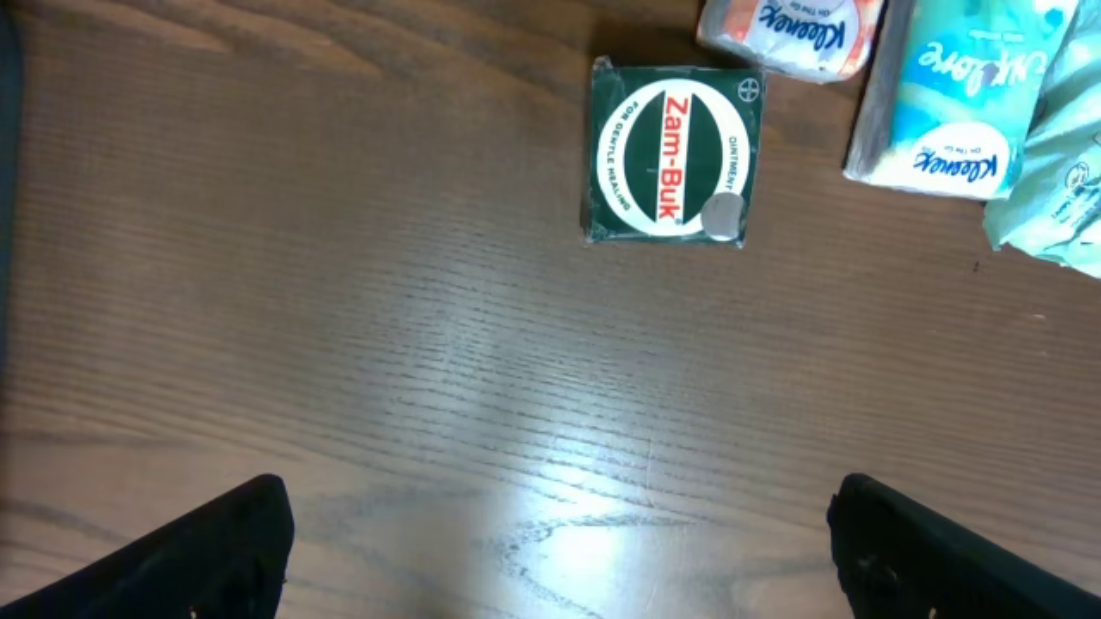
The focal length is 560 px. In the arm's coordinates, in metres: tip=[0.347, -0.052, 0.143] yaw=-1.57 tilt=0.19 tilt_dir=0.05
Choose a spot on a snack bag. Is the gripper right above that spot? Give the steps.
Snack bag: at (809, 36)
Spot straight below the gripper: (555, 297)
Offset right in the picture ≈ 0.084 m
Offset up in the picture ≈ 0.099 m
Picture right, in the arm's axes = (cos(yaw), sin(yaw)) = (cos(-1.57), sin(-1.57)) = (0.001, -1.000)
Picture up, in the arm's axes = (-sin(yaw), cos(yaw)) = (1.000, 0.001)
Move = offset right · picture right + offset up · picture up = 0.084 · (0.001, -1.000) + 0.099 · (1.000, 0.001) = (0.099, -0.084) m
Target = tip + move = (0.347, -0.052) + (0.099, -0.084) = (0.446, -0.136) m
Distance to move = √(0.099² + (-0.084)²) = 0.130 m
Lined up (within 0.02 m)? 0.130 ≥ 0.02, so no
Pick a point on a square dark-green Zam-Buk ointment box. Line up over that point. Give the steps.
Square dark-green Zam-Buk ointment box: at (675, 112)
Spot straight below the gripper: (555, 297)
Offset right in the picture ≈ 0.041 m
Offset up in the picture ≈ 0.074 m
Picture right, in the arm's axes = (cos(yaw), sin(yaw)) = (cos(-1.57), sin(-1.57)) = (0.001, -1.000)
Picture up, in the arm's axes = (-sin(yaw), cos(yaw)) = (1.000, 0.001)
Move = offset right · picture right + offset up · picture up = 0.041 · (0.001, -1.000) + 0.074 · (1.000, 0.001) = (0.074, -0.041) m
Target = tip + move = (0.347, -0.052) + (0.074, -0.041) = (0.421, -0.093) m
Distance to move = √(0.074² + (-0.041)²) = 0.085 m
Lined up before the move (within 0.02 m)? 0.085 ≥ 0.02, so no
